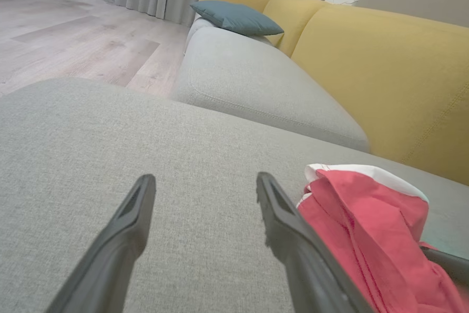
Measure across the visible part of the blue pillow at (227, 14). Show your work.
True size ≈ 64.5 cm
Edges: (192, 3), (282, 32)
Size in the image = √((282 − 192)² + (32 − 3)²) = 95 px
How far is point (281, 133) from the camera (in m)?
0.458
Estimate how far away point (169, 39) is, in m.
2.511
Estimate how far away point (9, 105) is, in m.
0.320
